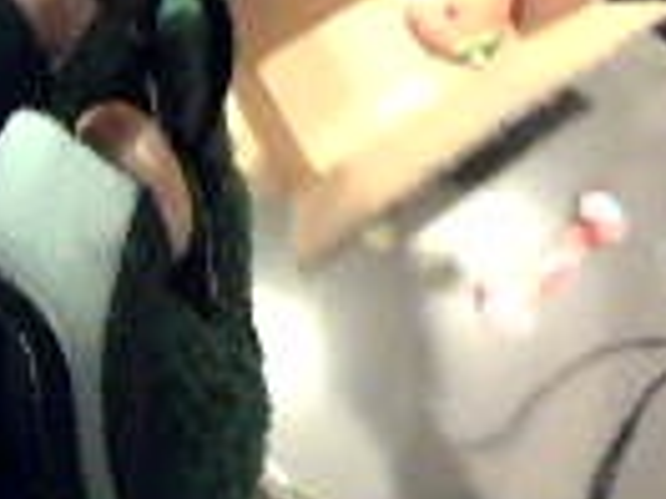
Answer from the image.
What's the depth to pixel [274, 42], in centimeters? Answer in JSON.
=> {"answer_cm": 43.5}
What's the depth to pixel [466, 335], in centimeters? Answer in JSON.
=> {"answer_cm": 39.8}
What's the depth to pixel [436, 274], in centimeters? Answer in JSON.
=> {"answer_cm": 40.6}
